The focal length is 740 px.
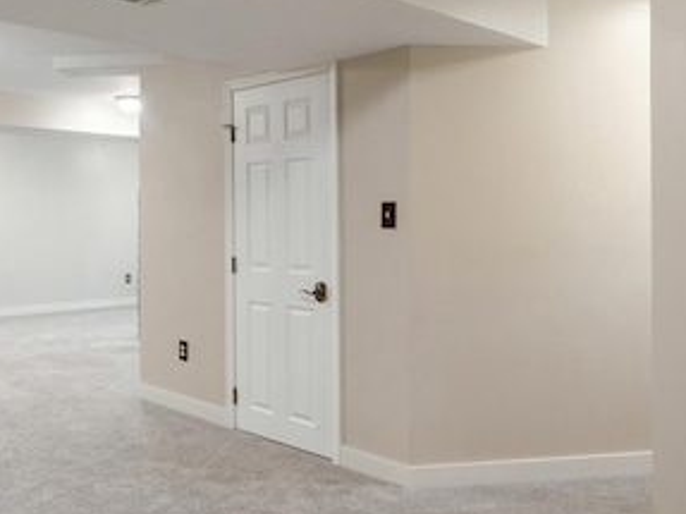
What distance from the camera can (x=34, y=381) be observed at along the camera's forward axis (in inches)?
215

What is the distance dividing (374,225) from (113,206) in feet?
23.1

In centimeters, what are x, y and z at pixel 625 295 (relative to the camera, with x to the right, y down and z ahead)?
(139, 18, 412)

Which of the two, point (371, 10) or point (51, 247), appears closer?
point (371, 10)

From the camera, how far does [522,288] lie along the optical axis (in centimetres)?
391

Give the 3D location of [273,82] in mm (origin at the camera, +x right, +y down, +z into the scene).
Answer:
(-416, -1019, 4246)

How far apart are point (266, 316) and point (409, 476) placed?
1201 mm

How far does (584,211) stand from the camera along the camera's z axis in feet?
13.2

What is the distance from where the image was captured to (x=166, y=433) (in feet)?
14.1

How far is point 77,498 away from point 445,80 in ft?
8.63

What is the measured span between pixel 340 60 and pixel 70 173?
6.60 meters

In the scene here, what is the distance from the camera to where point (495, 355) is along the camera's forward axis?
12.7 feet

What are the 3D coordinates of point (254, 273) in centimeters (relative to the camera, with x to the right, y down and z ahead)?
(-54, 10, 439)

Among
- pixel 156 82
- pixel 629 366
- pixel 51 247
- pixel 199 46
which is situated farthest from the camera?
pixel 51 247

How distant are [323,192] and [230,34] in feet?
3.59

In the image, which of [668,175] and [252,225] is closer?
[668,175]

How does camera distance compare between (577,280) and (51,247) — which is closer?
(577,280)

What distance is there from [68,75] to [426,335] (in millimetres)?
3675

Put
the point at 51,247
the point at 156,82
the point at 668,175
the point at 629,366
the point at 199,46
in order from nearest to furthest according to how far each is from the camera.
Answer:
the point at 668,175
the point at 199,46
the point at 629,366
the point at 156,82
the point at 51,247

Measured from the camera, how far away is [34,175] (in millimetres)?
9009

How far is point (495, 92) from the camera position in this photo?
3808 mm

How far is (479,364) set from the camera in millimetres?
3850

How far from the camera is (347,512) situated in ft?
10.9
